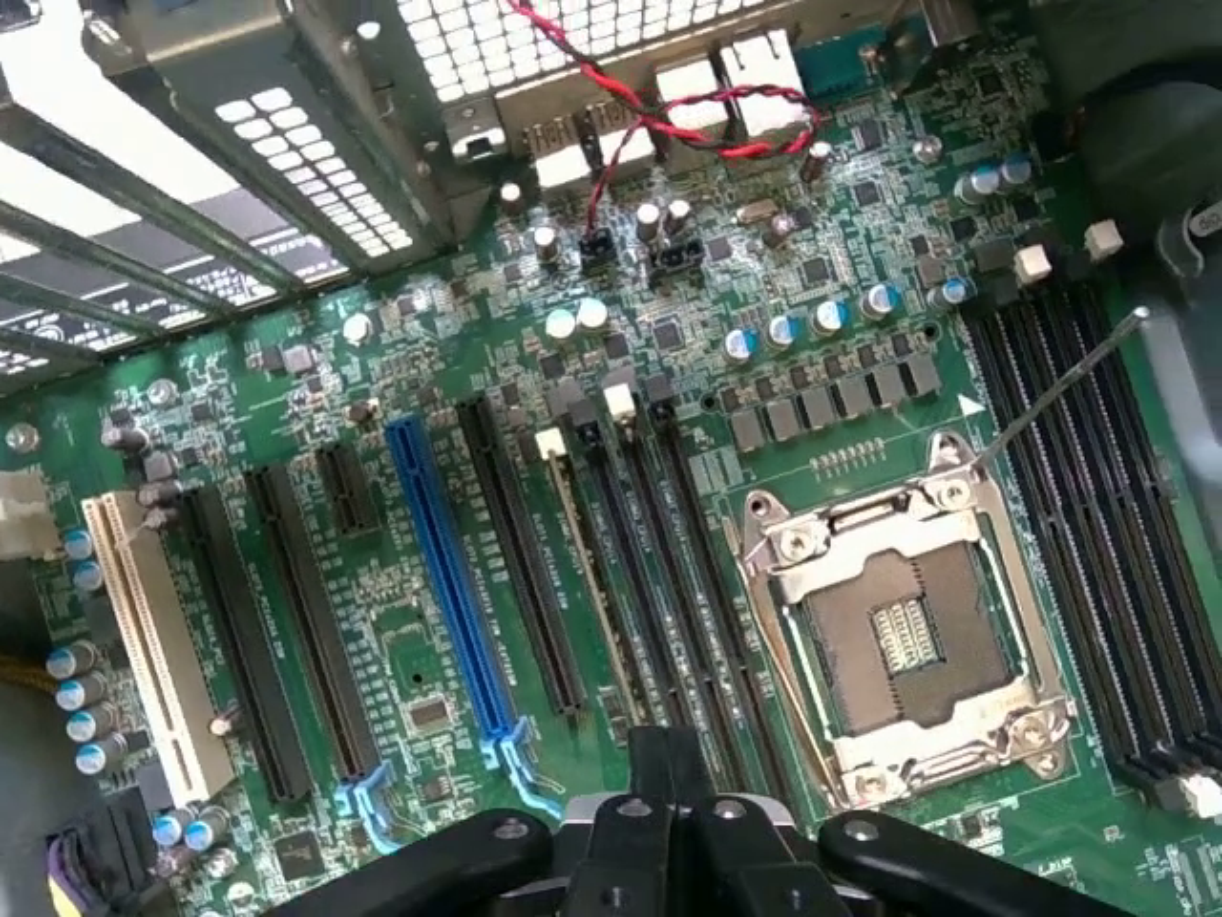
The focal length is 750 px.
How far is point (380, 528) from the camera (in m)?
0.213
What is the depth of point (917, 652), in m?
0.212
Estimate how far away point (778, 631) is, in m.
0.211
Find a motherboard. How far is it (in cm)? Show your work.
Position in the image: (524, 497)
Edges: (69, 711), (1170, 439)
Span in pixels = √((1170 − 69)² + (711 − 439)²) = 1134 px
Physical span ≈ 31.7 cm
Distance = focal length × physical span / span in pixels = 750 × 31.7 / 1134 = 21.0 cm
